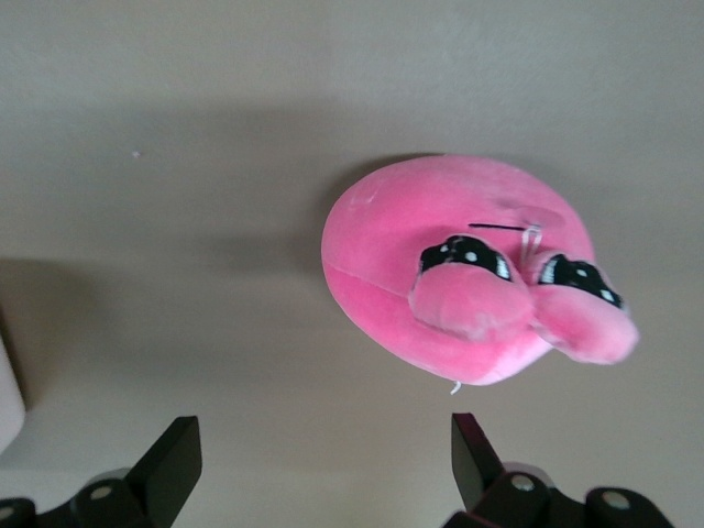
Operator: From the tips of the fingers, how far forward along the approach axis is the plush located at (458, 259), in inches? Digits only.
Robot: 1.6
Operator: left or right of the gripper, the plush located at (458, 259)?
Robot: right
Operator: What vertical correction in the tool frame aligns the tool tip with the plush located at (458, 259), in inches? Digits only. Count up as positive.
Robot: 2.3
